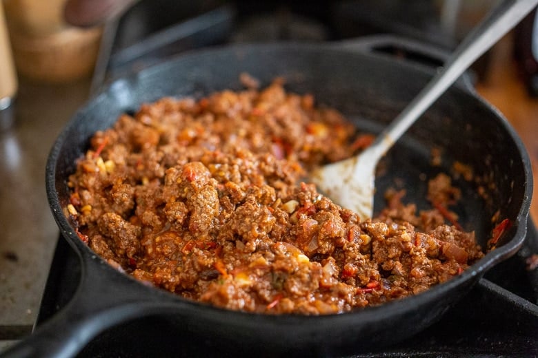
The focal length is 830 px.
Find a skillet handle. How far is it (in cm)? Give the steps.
Location: (406, 52)
Endpoints: (334, 43), (471, 73)
Apparent span = sqrt((471 - 334)^2 + (73 - 43)^2) = 140 px
Real span: about 9.1 cm
Depth = focal length * real span / apparent span = 830 * 9.1 / 140 = 54.0 cm
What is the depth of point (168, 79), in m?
0.515
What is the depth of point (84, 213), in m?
0.426
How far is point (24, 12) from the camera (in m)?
0.574
